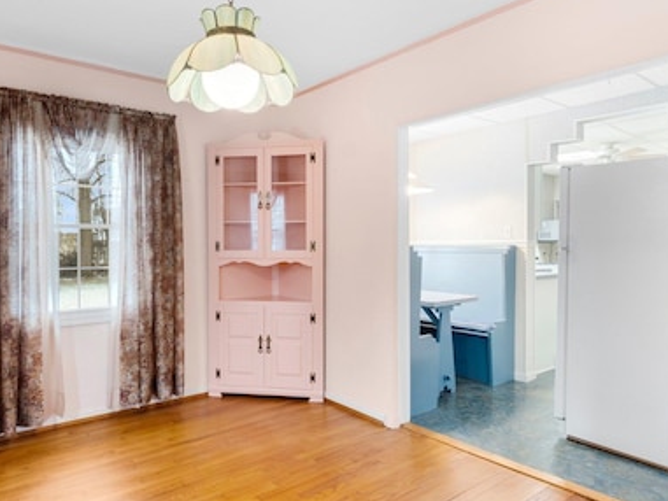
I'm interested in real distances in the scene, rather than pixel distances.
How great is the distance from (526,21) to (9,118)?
3323 millimetres

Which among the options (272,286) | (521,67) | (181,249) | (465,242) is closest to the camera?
(521,67)

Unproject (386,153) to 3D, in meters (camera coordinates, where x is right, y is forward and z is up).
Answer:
(0.37, 3.51, 0.72)

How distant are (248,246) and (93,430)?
6.17 ft

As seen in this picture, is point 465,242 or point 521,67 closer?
point 521,67

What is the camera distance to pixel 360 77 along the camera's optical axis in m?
3.70

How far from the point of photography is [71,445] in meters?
3.08

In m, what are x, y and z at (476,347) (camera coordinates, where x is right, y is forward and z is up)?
(1.35, 4.68, -0.94)

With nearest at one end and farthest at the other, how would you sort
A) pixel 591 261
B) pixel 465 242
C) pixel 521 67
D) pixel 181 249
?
pixel 521 67
pixel 591 261
pixel 181 249
pixel 465 242

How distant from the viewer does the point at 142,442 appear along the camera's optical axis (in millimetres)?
3155

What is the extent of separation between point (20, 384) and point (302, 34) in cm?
307

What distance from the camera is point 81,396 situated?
3.49 metres

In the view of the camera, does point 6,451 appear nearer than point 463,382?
Yes

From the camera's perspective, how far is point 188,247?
4.07 metres

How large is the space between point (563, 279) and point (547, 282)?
6.28ft

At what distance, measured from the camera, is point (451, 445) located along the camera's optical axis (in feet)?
10.5

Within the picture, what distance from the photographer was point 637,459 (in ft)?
9.98

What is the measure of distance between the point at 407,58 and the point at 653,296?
2161 mm

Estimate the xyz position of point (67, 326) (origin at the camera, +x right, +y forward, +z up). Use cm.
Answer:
(-201, 342, -57)

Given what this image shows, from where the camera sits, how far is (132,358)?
3.63 m

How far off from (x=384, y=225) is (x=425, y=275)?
226 centimetres

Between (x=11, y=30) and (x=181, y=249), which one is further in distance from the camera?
(x=181, y=249)

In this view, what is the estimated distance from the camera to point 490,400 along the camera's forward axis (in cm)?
419
